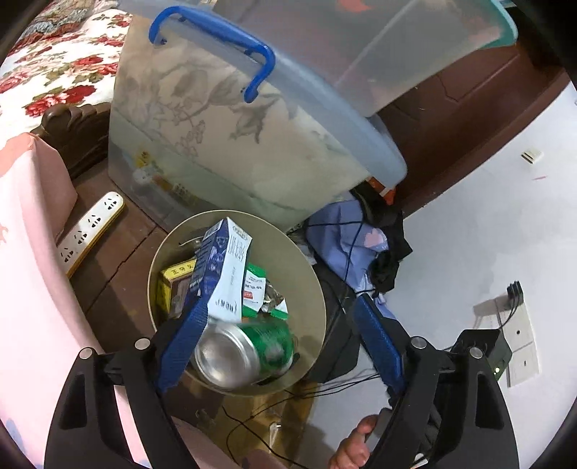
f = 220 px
Prompt: What distance separates the surface at (x=96, y=241) from the camera in m? Just the number.
Response: 0.307

Prompt: Can you tell me which is farther away, the surface at (x=393, y=230) or the surface at (x=319, y=186)?
Response: surface at (x=393, y=230)

Prompt: From where this photo was taken, how far away is the surface at (x=452, y=258) in m? Just the number.
Response: 0.613

